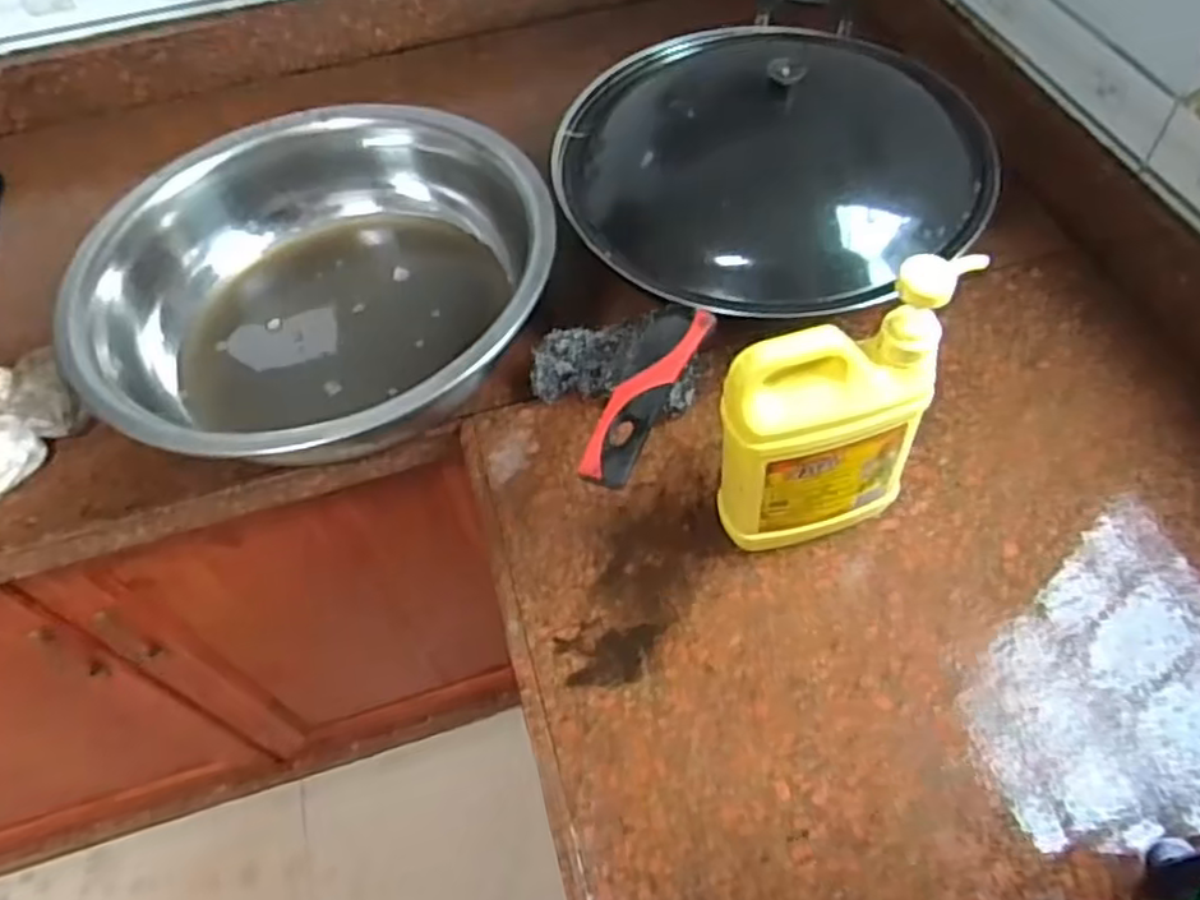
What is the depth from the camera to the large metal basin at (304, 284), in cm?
72.0
